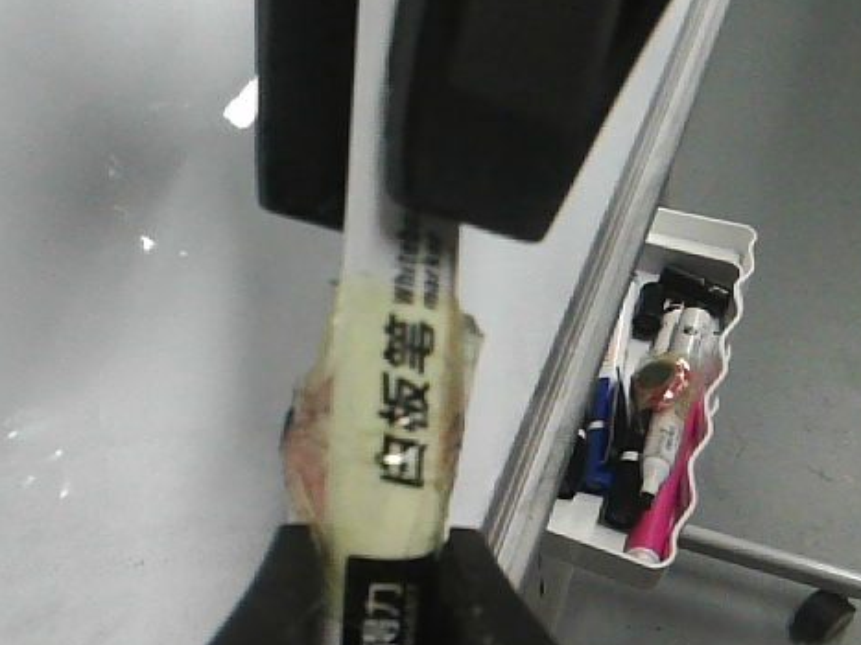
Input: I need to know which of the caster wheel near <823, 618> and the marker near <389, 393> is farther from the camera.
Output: caster wheel
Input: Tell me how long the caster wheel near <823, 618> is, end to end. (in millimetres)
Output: 73
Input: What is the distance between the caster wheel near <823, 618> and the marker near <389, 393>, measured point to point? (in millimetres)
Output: 1103
